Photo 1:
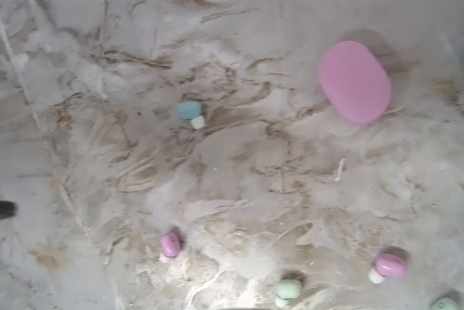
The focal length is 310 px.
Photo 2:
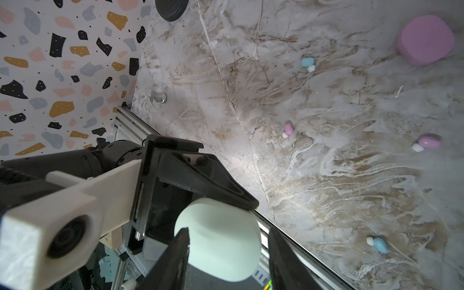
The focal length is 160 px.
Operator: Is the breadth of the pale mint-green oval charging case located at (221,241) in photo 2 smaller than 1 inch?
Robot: no
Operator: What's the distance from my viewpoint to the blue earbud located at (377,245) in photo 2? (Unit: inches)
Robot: 10.5
